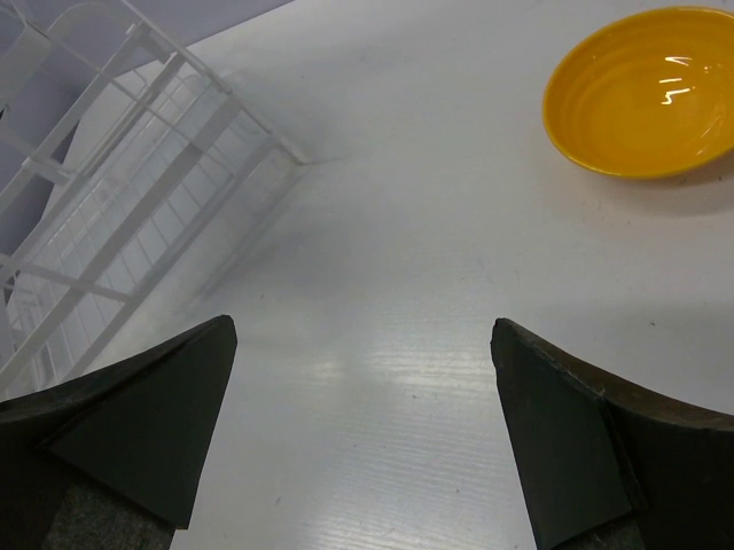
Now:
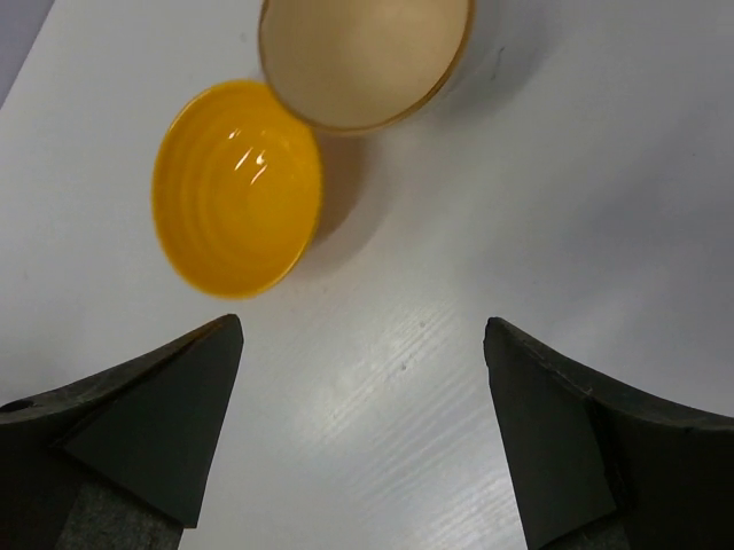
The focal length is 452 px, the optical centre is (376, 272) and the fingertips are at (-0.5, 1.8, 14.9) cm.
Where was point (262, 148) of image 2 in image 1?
[692, 84]
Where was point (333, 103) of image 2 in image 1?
out of view
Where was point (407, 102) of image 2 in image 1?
out of view
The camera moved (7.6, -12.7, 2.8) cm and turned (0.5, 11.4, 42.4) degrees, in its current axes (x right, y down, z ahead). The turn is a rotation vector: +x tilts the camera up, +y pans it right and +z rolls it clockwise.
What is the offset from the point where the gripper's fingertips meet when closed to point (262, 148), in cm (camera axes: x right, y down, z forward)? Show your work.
Same point in image 1: (692, 84)
Lens distortion: small
Corrected for the turn = (692, 84) rotated by (-0.5, -11.4, -42.4) degrees = (396, -19)
Parallax in y = -19 - 148 = -167 px
Pixels from centre = -19 - 272 = -291 px
Depth = (focal length * move down - pixels from centre * move ahead) / parallax = (452 * (-12.7) - (-291) * 2.8) / (-167) = (-5740.4 - (-814.8)) / (-167) = -4925.6 / (-167) = 29.5 cm
Right of the camera = (x - centre x) * depth / focal length = (262 - 376) * 29.5 / 452 = -7.4 cm
Down from the camera = (y - centre y) * depth / focal length = (148 - 272) * 29.5 / 452 = -8.1 cm
Offset = (right, down, depth) - fingertips = (-7.4, -8.1, 29.5) - (-0.5, 1.8, 14.9) = (-6.9, -9.9, 14.6) cm
Between the fingers? no
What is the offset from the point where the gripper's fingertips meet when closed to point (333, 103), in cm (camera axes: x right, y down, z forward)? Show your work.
Same point in image 1: out of view, so can't triangulate
Estimated depth ~ 24.2 cm
Right of the camera = (x - centre x) * depth / focal length = (333 - 376) * 24.2 / 452 = -2.3 cm
Down from the camera = (y - centre y) * depth / focal length = (103 - 272) * 24.2 / 452 = -9.0 cm
Offset = (right, down, depth) - fingertips = (-2.3, -9.0, 24.2) - (-0.5, 1.8, 14.9) = (-1.8, -10.8, 9.3) cm
Between the fingers? no
